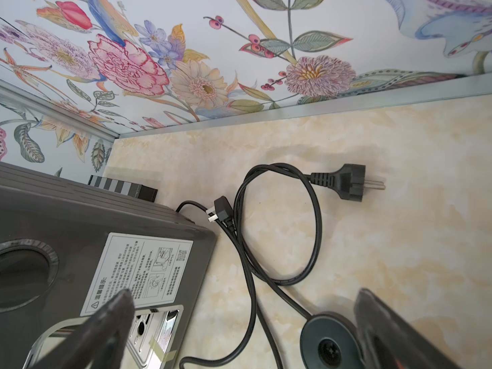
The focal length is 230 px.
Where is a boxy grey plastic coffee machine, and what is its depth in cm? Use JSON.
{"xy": [41, 243], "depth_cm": 18.9}
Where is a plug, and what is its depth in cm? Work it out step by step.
Location: (348, 181)
Edge pixels: (345, 199), (349, 164)
Size in pixels = sqrt((349 - 345)^2 + (199 - 164)^2) = 35 px
Real size: about 3.5 cm
Distance from the camera = focal length * real size / size in pixels = 230 * 3.5 / 35 = 23.0 cm
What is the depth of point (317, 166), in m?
0.293
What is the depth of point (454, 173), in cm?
20.9
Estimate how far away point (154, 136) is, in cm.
59.2
